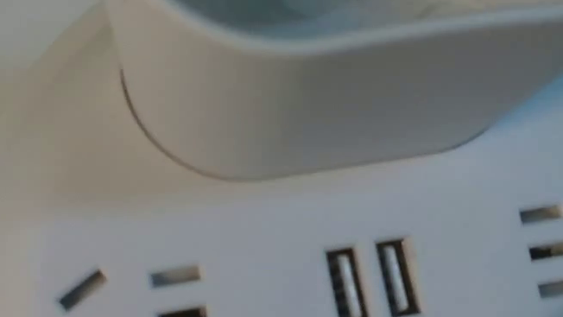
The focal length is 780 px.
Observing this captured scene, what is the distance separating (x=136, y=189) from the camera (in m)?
0.114

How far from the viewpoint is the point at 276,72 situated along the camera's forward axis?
7.6 centimetres

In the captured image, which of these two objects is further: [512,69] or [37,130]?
[37,130]

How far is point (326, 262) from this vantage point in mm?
115

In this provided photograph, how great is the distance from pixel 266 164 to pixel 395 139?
0.060 feet

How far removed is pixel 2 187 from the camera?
0.370ft

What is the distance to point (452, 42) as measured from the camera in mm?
77

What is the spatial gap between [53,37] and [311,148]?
6.6cm

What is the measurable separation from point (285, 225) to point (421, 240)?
0.068ft

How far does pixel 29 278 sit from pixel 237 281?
0.029 metres

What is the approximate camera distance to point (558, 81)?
0.414 feet

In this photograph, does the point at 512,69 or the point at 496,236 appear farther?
the point at 496,236

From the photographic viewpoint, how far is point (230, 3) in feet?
0.418

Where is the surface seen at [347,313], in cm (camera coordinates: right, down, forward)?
(1.0, 2.3, 11.3)

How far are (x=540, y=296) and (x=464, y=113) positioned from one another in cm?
3.3

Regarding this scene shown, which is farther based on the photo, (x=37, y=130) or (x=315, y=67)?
(x=37, y=130)

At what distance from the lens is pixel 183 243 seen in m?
0.113

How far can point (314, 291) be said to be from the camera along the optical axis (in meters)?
0.113

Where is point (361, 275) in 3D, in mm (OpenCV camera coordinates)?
(12, 17, 115)

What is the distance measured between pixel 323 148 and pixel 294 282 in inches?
0.85

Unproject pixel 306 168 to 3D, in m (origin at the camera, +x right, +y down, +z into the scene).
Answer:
(0.004, 0.002, 0.114)
